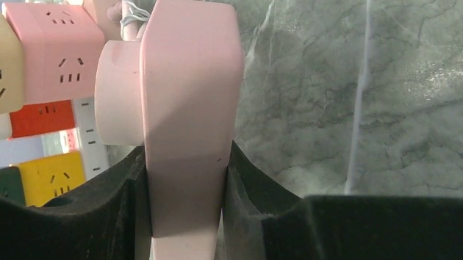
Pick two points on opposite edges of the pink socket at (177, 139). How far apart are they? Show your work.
Physical span ≈ 4.5 cm
Opposite edges: (97, 127), (230, 148)
Span in pixels = √((230 - 97)² + (148 - 127)²) = 135 px
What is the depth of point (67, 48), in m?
0.234
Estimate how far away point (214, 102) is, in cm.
8.7
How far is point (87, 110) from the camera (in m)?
0.344
